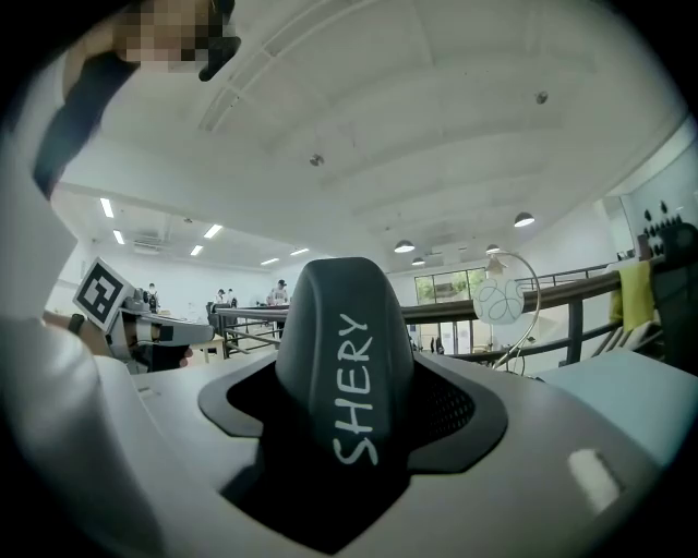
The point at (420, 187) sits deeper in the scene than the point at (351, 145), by 110 centimeters.
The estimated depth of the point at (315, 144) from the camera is 232 centimeters.
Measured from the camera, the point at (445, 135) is 218 centimeters away.
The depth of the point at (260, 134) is 192 centimeters.
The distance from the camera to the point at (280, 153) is 236 centimeters.
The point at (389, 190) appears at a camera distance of 367 centimeters.
